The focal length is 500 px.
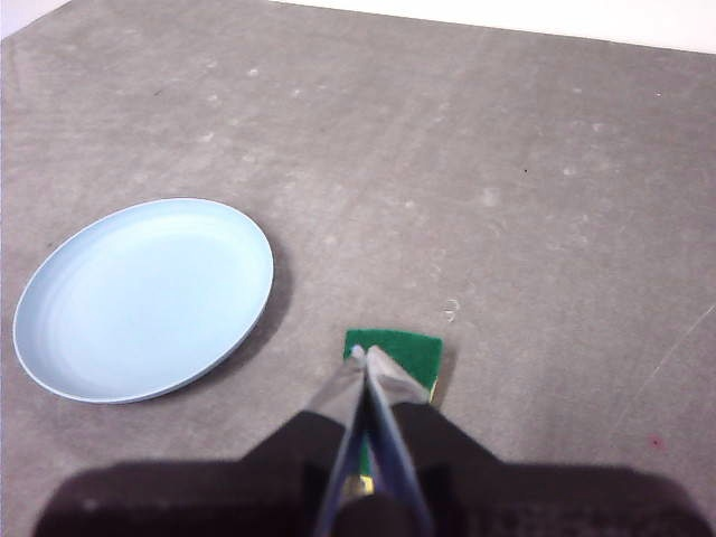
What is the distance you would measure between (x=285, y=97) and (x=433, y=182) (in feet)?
0.78

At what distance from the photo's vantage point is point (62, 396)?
342 millimetres

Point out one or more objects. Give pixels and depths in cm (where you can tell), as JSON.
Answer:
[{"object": "plate", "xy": [147, 295], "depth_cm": 42.4}, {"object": "sponge", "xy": [397, 356]}]

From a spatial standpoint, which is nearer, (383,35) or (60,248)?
(60,248)

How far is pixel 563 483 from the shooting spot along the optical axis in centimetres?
5.6

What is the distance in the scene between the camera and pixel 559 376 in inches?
14.02

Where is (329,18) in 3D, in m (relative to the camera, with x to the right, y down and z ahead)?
(-0.056, -0.369, 0.752)

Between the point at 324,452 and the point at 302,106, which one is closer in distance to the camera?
the point at 324,452

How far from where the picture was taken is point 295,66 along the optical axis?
2.187 ft

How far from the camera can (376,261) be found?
439mm

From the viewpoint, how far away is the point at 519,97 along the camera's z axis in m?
0.58

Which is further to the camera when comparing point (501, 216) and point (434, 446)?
point (501, 216)

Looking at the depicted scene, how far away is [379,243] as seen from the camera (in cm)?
45.2

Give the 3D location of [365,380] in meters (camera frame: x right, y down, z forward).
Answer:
(0.000, 0.025, 0.112)

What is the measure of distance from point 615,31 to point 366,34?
32.5cm

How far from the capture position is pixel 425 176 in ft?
1.66

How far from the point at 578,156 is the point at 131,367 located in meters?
0.45

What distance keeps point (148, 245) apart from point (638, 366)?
1.359 ft
